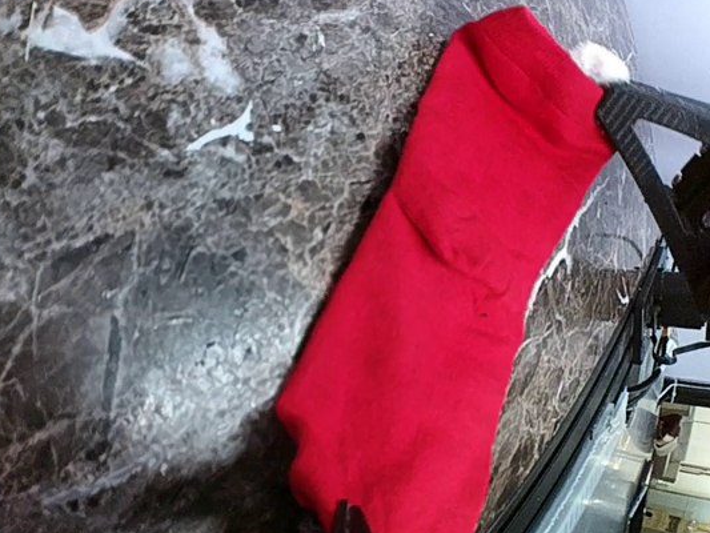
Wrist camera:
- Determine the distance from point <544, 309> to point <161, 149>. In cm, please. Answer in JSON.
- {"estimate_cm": 18.1}
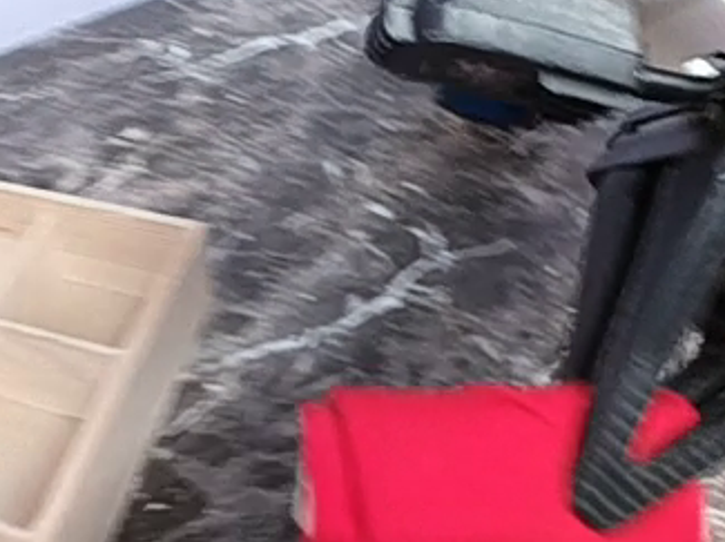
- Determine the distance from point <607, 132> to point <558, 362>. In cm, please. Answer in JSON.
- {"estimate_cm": 22.4}
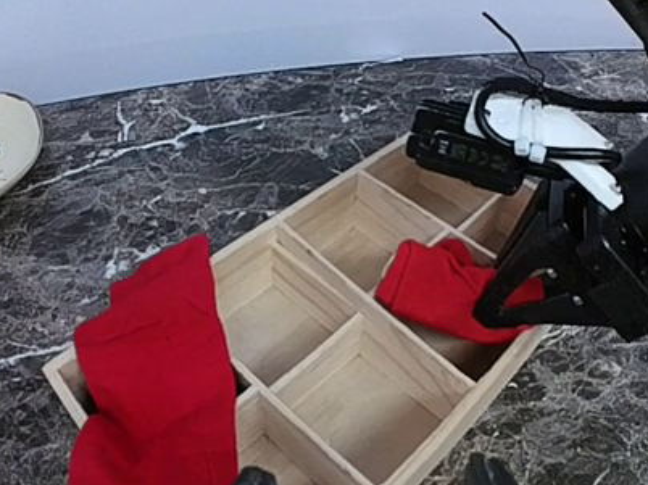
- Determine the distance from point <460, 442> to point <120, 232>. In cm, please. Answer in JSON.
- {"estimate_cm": 27.3}
